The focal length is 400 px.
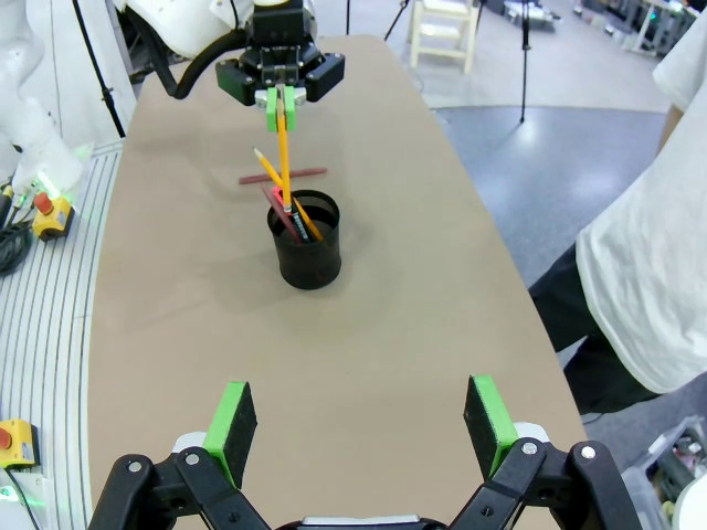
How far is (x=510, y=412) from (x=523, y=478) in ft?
1.284

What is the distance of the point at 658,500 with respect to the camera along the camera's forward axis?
951mm

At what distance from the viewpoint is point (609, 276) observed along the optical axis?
1.857 feet

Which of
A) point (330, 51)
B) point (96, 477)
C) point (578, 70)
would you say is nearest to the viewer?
point (96, 477)

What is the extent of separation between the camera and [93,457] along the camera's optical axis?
0.380 m

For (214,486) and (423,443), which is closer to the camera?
(214,486)

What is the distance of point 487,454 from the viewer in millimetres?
105

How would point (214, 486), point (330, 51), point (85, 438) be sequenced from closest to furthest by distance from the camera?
point (214, 486)
point (85, 438)
point (330, 51)

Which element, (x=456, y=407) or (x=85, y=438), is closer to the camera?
(x=456, y=407)

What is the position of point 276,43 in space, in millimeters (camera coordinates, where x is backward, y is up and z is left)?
(-361, 240, 80)

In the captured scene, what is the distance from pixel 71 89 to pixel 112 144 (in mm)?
932

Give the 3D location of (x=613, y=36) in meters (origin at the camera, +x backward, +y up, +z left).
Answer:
(-3.412, 2.827, -3.050)

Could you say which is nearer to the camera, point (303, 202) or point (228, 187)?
point (303, 202)

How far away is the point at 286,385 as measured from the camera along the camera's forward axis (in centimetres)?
44.5

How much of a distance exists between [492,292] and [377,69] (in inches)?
22.52

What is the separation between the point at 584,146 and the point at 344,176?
2253mm

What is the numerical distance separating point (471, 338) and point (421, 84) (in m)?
2.379

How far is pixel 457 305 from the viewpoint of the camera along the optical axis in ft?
1.646

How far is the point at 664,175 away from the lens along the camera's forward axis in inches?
16.95

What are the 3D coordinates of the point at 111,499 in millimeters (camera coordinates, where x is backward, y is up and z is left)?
(-75, -55, 60)

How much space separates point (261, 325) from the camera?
48.4 cm

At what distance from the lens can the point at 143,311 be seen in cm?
48.8

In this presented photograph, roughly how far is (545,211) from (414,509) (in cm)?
183.9
